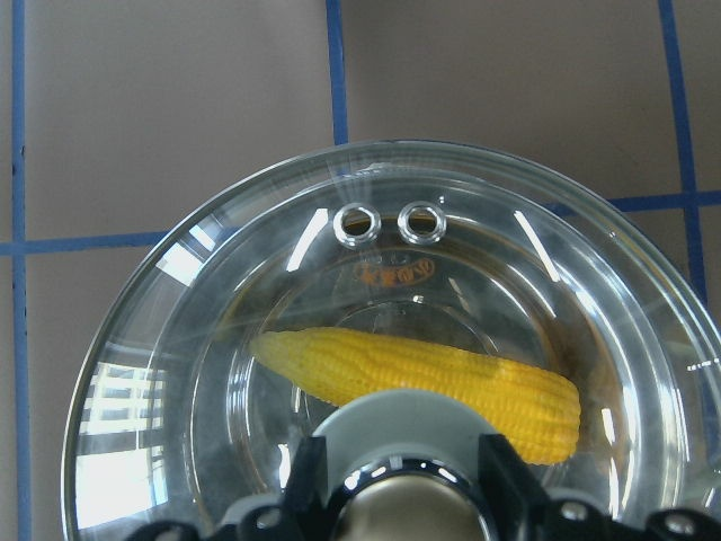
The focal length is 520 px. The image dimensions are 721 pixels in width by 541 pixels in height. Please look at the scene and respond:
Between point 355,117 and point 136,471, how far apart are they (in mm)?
267

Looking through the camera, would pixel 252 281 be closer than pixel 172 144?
Yes

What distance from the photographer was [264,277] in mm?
261

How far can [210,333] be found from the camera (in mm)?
252

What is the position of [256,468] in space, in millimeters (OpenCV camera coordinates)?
(-58, 106, 274)

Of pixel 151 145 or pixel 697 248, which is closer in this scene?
pixel 697 248

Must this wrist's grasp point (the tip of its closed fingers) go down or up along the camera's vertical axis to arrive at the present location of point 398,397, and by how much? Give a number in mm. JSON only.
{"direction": "up", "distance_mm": 18}

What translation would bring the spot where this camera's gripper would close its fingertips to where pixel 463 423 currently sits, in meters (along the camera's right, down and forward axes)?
(0.019, -0.012, 0.001)

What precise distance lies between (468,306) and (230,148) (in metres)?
0.211

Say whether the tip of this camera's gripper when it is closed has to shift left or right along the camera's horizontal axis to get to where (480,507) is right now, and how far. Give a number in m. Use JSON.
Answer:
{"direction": "right", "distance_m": 0.019}

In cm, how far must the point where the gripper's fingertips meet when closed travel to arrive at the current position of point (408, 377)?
10.8

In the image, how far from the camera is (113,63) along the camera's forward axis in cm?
39.3

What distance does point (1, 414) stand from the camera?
14.82 inches

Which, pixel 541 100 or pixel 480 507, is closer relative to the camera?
pixel 480 507

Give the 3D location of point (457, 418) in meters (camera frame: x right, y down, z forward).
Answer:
(0.028, 0.047, 0.162)

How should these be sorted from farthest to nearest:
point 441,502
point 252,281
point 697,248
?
point 697,248, point 252,281, point 441,502

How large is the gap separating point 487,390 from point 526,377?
0.072ft

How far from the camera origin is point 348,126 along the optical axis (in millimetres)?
380

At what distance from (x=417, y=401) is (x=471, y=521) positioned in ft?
0.135

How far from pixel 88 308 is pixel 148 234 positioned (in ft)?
0.225

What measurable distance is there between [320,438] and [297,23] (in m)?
0.334

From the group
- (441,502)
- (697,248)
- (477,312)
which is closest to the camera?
(441,502)

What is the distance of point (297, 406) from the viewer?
29.1 cm

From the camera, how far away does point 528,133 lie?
0.372m

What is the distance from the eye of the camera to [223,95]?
38.7cm

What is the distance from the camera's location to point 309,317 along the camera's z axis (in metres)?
0.289

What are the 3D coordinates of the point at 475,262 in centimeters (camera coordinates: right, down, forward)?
(5.7, -0.3, 27.4)
